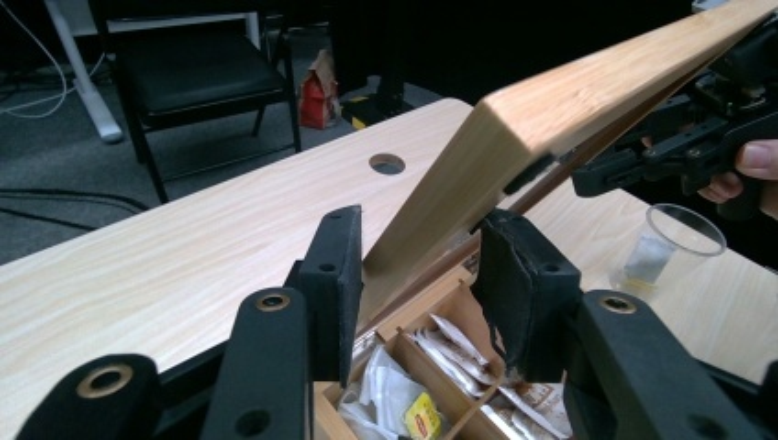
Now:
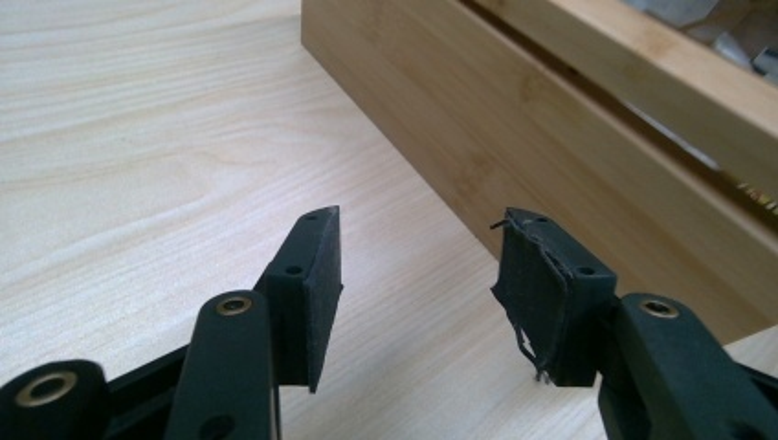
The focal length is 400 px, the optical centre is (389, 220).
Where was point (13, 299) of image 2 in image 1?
out of view
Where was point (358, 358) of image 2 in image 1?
out of view
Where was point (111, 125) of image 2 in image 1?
out of view
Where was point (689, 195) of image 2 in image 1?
out of view
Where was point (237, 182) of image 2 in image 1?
out of view
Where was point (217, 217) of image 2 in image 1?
out of view
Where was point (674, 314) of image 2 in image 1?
on the gripper
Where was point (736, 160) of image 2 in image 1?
out of view
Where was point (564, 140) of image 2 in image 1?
out of view
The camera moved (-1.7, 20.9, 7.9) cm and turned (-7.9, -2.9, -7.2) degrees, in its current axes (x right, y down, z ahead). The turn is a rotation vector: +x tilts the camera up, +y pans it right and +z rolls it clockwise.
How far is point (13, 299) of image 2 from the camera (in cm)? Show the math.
Same point in image 1: out of view, so can't triangulate
Estimated depth ≈ 12.2 cm
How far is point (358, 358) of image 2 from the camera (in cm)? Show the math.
Same point in image 1: out of view, so can't triangulate
Estimated depth ≈ 13.1 cm
